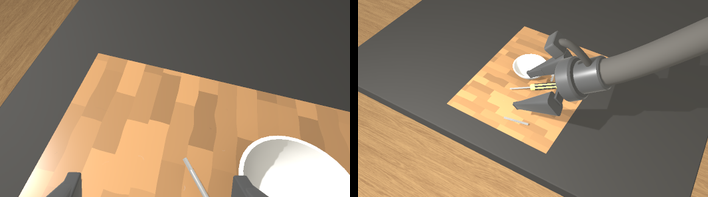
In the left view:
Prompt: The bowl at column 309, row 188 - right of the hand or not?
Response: yes

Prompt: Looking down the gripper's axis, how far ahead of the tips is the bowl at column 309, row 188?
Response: roughly 0.047 m

